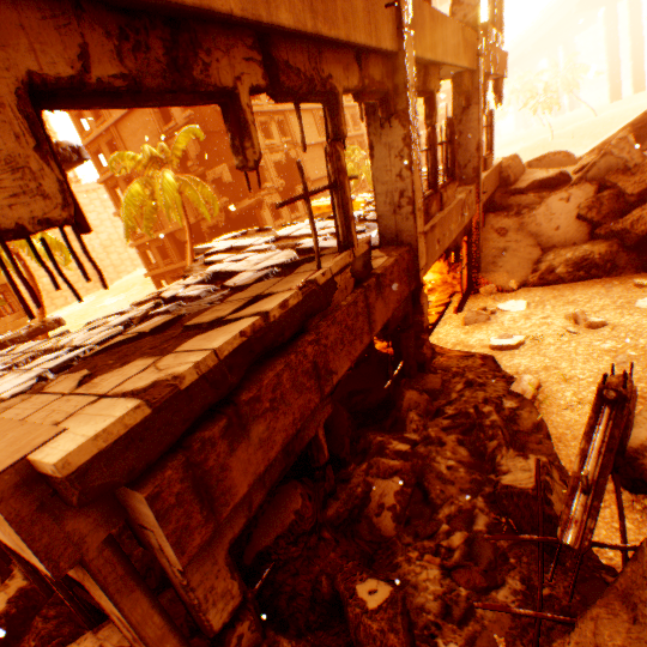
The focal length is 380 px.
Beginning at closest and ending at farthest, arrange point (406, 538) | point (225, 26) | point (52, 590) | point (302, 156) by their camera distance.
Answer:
point (225, 26), point (406, 538), point (52, 590), point (302, 156)

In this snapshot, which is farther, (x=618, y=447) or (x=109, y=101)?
(x=618, y=447)

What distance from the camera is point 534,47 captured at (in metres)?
78.3

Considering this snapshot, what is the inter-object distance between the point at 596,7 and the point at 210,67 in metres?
80.0

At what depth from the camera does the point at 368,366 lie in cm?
714

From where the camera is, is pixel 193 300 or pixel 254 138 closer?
pixel 254 138

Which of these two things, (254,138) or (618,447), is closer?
(254,138)

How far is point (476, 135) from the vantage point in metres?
9.09

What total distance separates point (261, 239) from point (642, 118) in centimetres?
1673

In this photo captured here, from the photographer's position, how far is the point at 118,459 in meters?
2.00

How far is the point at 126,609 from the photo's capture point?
2259mm

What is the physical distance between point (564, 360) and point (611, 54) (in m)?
75.9

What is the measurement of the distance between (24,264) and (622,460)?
25.4m

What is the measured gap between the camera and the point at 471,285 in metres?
10.5

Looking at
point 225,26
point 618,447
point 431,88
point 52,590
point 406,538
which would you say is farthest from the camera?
point 431,88

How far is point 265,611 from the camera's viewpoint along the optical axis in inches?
138

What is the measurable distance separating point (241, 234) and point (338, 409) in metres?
5.80

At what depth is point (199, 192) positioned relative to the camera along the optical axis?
2257 cm

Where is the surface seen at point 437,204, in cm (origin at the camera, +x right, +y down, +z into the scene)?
(210, -218, 720)

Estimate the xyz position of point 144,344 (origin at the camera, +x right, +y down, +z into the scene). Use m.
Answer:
(-1.76, 0.21, 3.70)

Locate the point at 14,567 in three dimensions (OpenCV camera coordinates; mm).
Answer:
(-4388, 3471, 5231)

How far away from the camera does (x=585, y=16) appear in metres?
68.8

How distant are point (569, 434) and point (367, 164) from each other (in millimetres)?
31618
